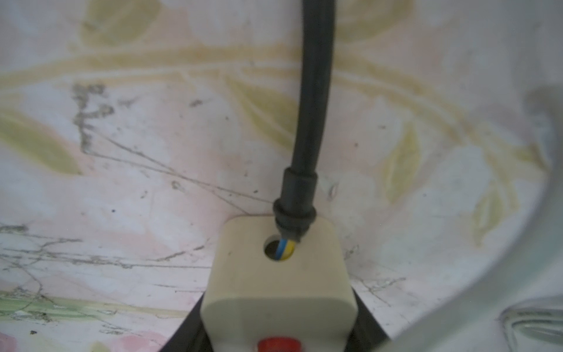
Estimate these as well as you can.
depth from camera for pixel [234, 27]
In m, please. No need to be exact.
~0.04m
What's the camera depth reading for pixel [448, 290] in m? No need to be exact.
~0.09m
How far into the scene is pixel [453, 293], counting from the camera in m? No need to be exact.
~0.09m
